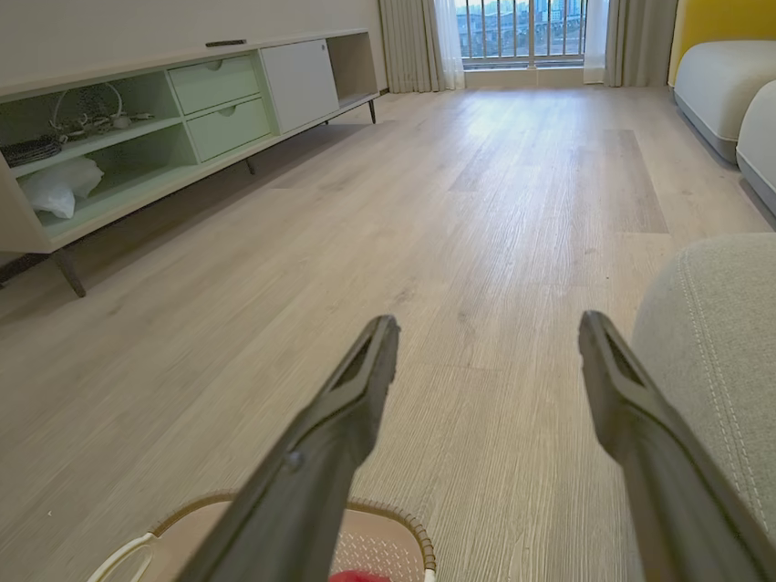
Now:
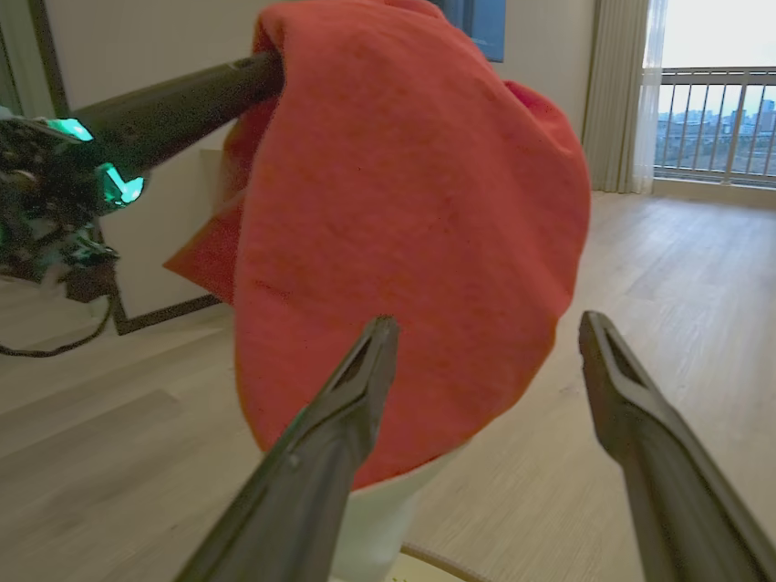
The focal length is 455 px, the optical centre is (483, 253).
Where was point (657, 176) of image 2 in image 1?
[467, 69]
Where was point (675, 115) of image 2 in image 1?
[471, 0]
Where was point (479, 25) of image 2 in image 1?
out of view
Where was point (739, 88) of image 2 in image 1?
out of view
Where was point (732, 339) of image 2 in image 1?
[550, 210]
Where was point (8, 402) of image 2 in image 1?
out of view
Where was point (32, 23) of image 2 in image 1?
out of view
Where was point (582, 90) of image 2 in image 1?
out of view
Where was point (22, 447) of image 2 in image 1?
out of view
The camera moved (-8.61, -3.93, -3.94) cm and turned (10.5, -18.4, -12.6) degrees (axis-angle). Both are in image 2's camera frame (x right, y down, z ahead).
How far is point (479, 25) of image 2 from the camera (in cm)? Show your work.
Same point in image 1: out of view, so can't triangulate
Depth ≈ 219.9 cm
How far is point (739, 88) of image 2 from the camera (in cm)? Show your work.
Same point in image 1: out of view, so can't triangulate
Depth ≈ 329.1 cm
